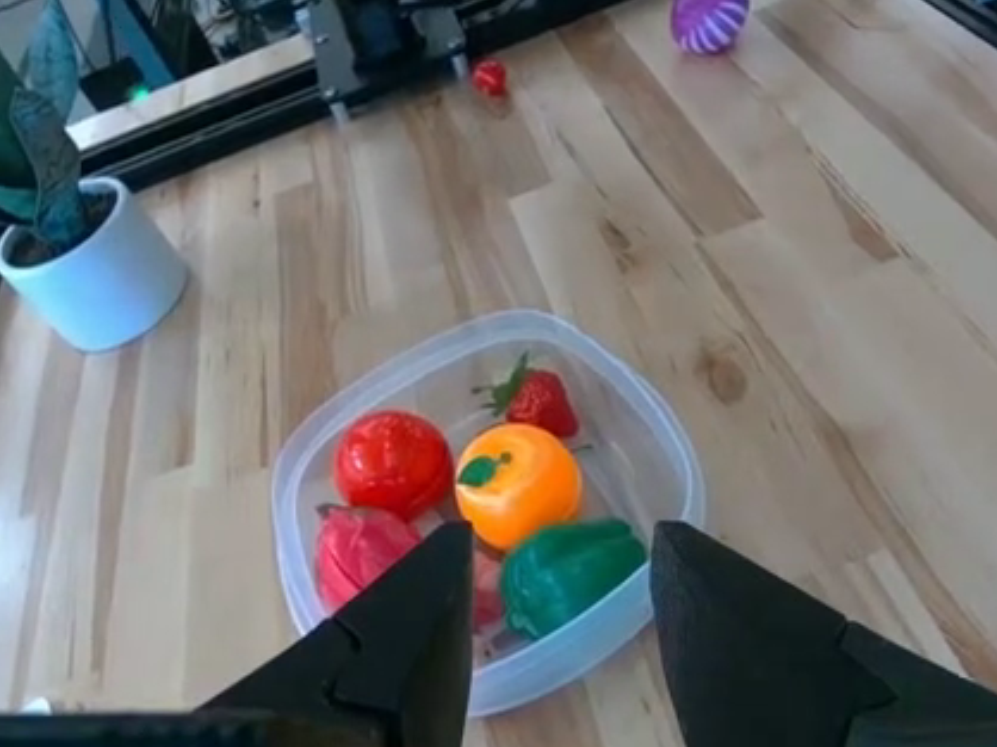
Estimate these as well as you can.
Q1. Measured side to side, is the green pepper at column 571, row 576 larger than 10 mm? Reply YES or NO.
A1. YES.

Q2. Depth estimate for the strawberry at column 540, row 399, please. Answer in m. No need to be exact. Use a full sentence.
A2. The strawberry at column 540, row 399 has a depth from the camera of 0.36 m.

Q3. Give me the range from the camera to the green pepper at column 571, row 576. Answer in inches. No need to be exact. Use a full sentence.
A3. The green pepper at column 571, row 576 lies at roughly 11 in from the camera.

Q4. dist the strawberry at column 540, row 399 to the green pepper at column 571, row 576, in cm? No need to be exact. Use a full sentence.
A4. The real-world distance between the strawberry at column 540, row 399 and the green pepper at column 571, row 576 is approximately 11 cm.

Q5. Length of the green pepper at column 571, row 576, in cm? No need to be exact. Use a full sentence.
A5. At full length, the green pepper at column 571, row 576 measures close to 6 cm.

